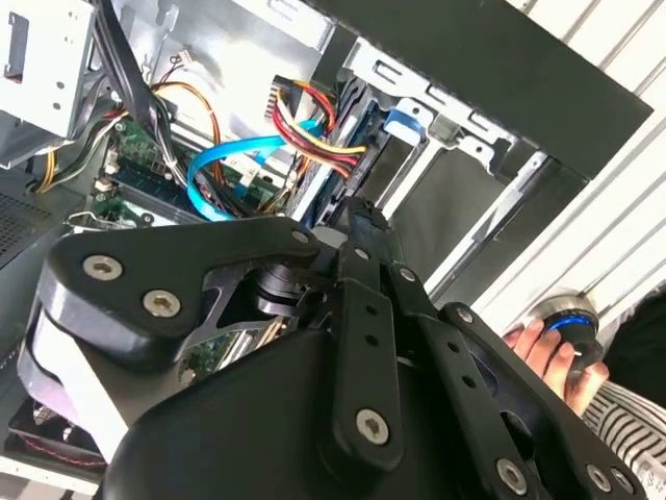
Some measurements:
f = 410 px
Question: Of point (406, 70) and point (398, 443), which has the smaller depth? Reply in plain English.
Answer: Of point (406, 70) and point (398, 443), nearest the camera position is point (398, 443).

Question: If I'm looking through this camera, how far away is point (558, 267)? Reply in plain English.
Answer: Along the camera's viewing axis, point (558, 267) is 42.0 centimetres out.

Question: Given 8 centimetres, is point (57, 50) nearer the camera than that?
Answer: no

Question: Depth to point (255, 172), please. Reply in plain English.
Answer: The estimated depth of point (255, 172) from the camera is 31.0 centimetres.

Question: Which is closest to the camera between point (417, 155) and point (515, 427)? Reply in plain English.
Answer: Of point (515, 427) and point (417, 155), the one nearer the lens is point (515, 427).

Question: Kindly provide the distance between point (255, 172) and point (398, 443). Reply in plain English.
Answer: As the crow flies, point (255, 172) to point (398, 443) is 27.0 centimetres.

